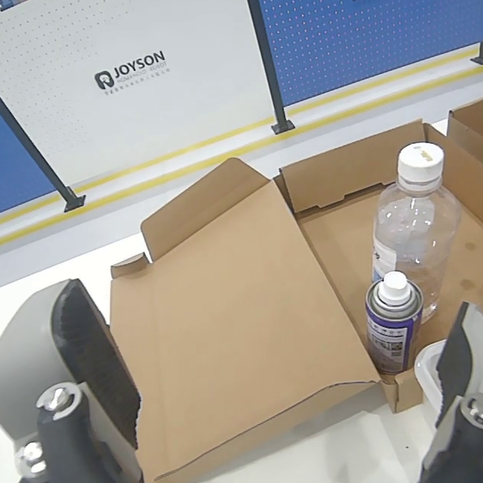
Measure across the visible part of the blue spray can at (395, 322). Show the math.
Physical span ≈ 4.2 cm
Endpoints: (366, 324), (420, 321)
Span in pixels = √((420 - 366)² + (324 - 321)²) = 54 px
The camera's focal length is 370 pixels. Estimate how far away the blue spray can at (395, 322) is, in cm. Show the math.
Depth = focal length × physical span / span in pixels = 370 × 4.2 / 54 = 28.8 cm
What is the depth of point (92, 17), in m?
1.780
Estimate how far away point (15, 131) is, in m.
2.043
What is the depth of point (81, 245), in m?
2.090
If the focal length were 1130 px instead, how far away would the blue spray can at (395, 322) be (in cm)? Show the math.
Depth = focal length × physical span / span in pixels = 1130 × 4.2 / 54 = 87.9 cm
